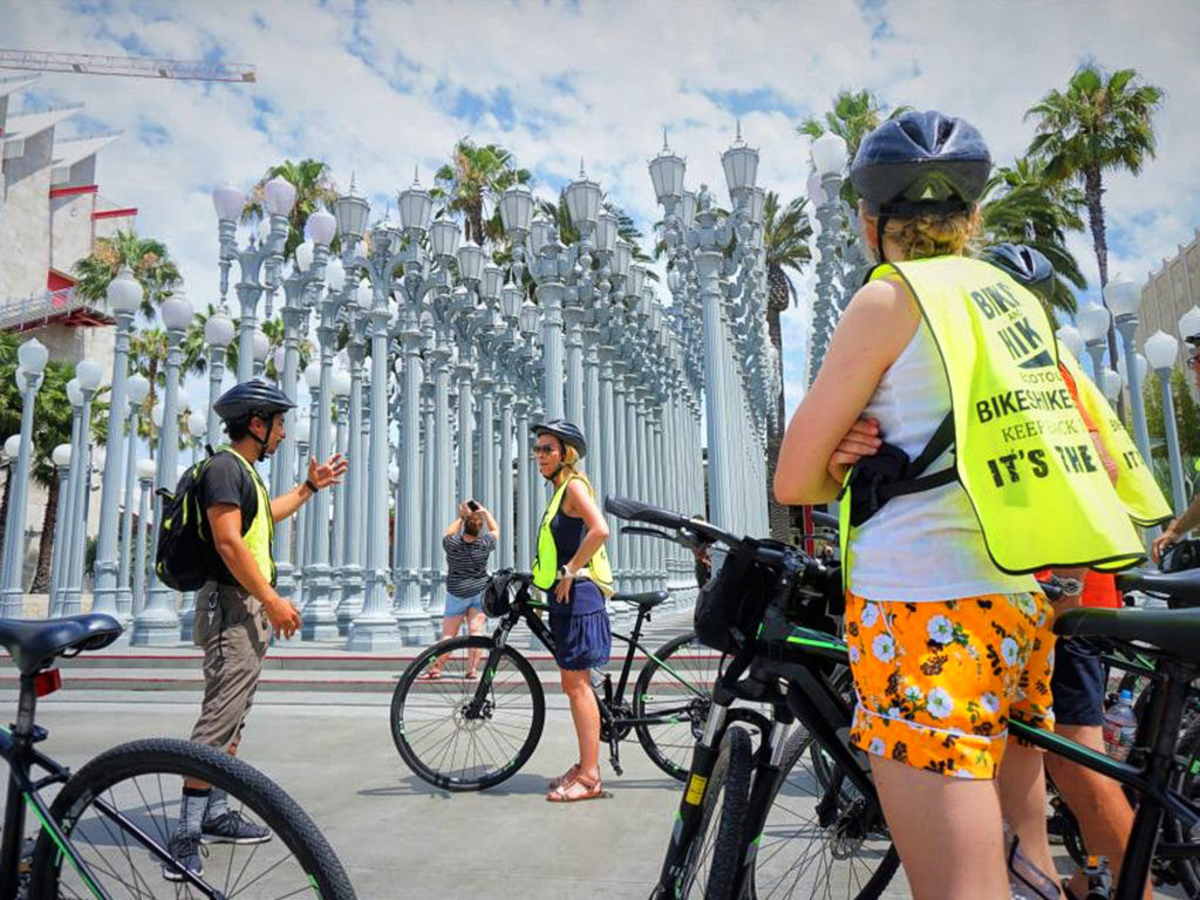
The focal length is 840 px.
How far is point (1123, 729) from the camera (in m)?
3.045
